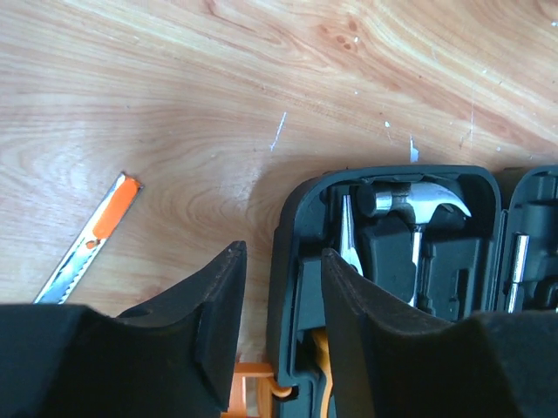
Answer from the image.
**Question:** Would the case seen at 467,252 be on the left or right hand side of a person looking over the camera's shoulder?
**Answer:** right

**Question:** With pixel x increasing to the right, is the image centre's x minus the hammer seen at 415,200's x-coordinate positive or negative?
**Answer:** negative

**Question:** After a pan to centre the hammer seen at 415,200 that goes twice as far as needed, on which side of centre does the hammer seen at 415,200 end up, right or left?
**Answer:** left

